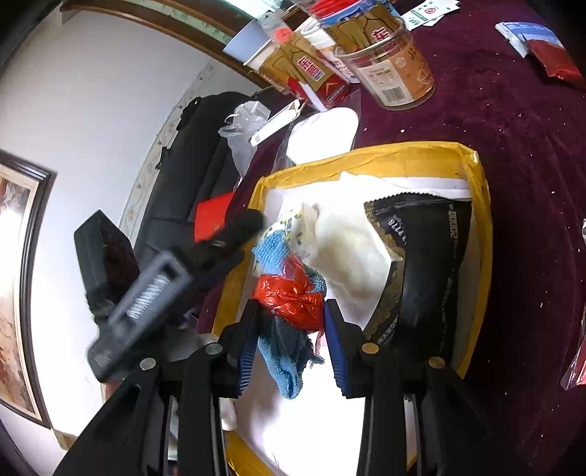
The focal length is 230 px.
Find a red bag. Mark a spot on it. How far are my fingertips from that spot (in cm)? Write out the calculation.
Where the fingertips would meet: at (294, 308), depth ≈ 12.9 cm
Red bag: at (288, 294), depth ≈ 10.9 cm
Forward = object depth - fingertip depth = 10.9 - 12.9 = -2.0 cm
Right of the fingertips ≈ -0.3 cm
Down from the fingertips ≈ -1.3 cm
Straight-line distance = √(forward² + right² + down²) = √((-2.0)² + (-0.3)² + (-1.3)²) = 2.4 cm
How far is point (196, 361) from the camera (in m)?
0.06
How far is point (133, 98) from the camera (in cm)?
91.1
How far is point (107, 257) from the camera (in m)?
0.11
